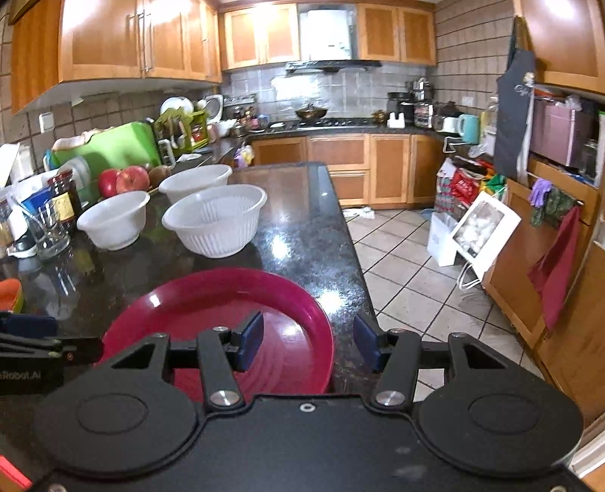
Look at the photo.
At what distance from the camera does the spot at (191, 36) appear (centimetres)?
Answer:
147.4
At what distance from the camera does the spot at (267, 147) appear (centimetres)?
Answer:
249.0
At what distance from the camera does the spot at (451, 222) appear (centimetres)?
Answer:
191.7
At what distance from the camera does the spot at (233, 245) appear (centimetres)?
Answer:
30.0
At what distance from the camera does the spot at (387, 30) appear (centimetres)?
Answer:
210.5
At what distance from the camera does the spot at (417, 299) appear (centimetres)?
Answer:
167.1
